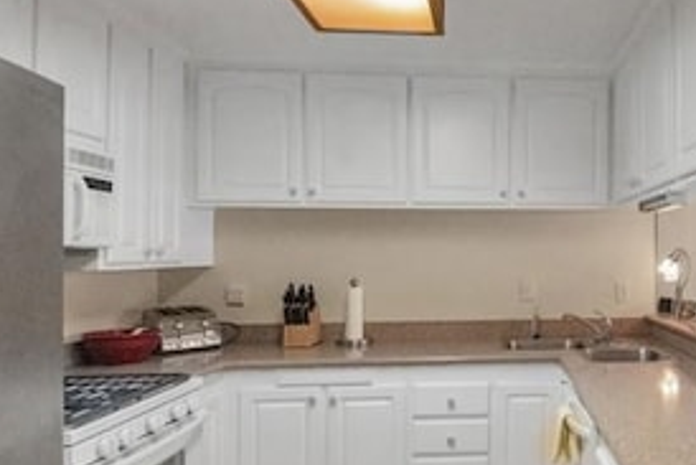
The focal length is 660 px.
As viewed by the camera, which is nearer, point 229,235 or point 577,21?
point 577,21

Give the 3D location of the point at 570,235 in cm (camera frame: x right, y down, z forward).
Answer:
(124, 1, 353)

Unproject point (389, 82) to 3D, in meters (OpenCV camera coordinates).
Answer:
(0.25, -0.72, 3.44)

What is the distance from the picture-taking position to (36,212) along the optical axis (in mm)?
1474

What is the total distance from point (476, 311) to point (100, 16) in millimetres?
2094

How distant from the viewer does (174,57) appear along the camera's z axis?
3424 mm

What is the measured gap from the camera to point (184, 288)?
12.6ft

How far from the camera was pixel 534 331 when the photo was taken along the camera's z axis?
3459mm

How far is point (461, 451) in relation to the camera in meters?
2.93

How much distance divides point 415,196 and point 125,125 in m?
1.25

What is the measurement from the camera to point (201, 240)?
12.0ft

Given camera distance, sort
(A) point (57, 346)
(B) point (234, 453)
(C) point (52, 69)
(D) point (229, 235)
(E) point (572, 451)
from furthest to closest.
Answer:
(D) point (229, 235) > (B) point (234, 453) > (C) point (52, 69) > (E) point (572, 451) > (A) point (57, 346)

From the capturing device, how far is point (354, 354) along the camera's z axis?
10.6 feet

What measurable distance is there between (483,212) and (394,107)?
730mm

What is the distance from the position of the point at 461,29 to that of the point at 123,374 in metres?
1.92

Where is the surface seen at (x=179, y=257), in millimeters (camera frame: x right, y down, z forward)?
(-714, 141, 3386)

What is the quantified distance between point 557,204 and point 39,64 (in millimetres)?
2149

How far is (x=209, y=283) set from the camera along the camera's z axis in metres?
3.83

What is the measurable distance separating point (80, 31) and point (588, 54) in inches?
79.9

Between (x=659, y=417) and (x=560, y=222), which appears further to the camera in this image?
(x=560, y=222)

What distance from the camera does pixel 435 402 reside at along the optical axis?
297 cm

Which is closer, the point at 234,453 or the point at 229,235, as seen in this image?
the point at 234,453

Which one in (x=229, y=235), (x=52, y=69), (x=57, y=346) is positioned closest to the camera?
(x=57, y=346)
